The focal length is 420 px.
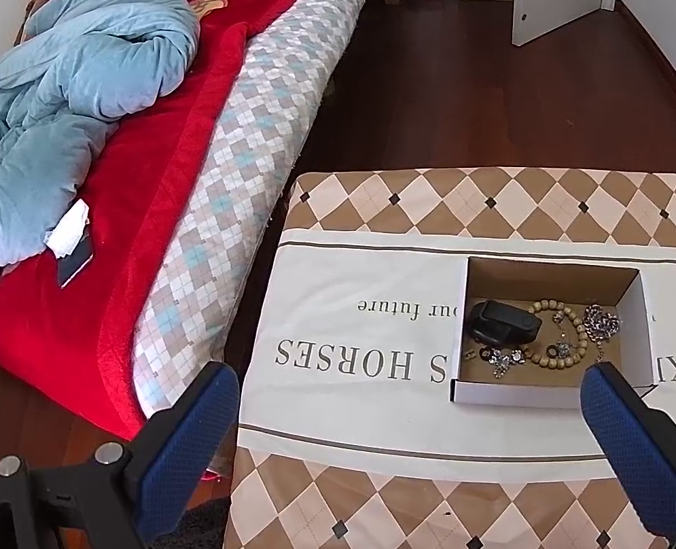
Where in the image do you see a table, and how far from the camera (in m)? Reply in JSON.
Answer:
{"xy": [378, 522], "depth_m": 0.331}

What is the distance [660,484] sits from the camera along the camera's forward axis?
58 mm

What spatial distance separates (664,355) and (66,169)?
2.825 feet

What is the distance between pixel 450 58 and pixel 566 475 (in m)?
1.573

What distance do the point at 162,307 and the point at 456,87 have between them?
1278 mm

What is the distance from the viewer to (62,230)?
0.544m

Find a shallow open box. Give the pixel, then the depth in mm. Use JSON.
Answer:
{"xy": [513, 393], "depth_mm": 320}

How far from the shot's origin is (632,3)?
1.338 metres

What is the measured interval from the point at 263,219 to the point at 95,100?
41.1 cm

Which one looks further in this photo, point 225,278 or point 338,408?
point 225,278

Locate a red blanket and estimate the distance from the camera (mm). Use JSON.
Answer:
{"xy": [133, 203], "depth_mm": 549}

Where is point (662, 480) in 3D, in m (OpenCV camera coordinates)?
(0.062, 0.044, 0.057)

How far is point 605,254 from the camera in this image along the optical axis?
0.413 meters

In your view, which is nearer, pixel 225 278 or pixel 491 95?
pixel 225 278

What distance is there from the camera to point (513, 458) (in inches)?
13.10

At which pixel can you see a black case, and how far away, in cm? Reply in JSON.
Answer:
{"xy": [503, 322], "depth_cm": 35.4}

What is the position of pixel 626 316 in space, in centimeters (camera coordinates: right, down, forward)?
(28.7, 4.8, 34.6)

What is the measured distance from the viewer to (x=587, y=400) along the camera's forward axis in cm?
9.7

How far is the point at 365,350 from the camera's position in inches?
16.74

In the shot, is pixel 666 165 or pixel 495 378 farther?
pixel 666 165

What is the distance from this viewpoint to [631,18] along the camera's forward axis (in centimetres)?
137.5

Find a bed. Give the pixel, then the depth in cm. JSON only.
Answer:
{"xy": [242, 135], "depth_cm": 63.7}

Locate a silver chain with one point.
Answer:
(602, 323)
